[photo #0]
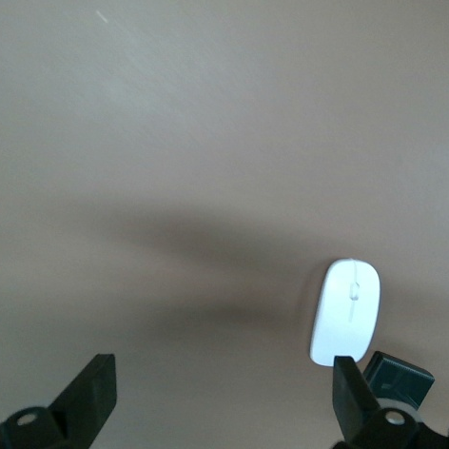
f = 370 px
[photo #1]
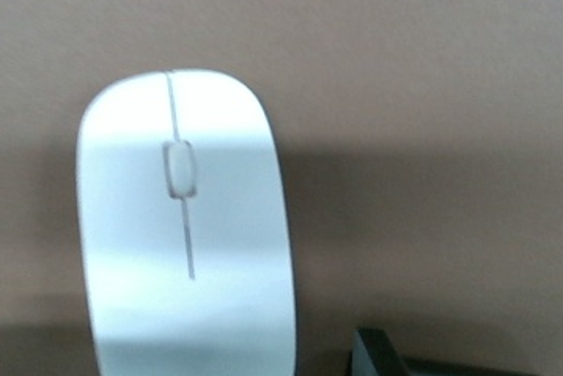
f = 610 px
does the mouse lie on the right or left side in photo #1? Left.
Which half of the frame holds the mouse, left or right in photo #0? Right.
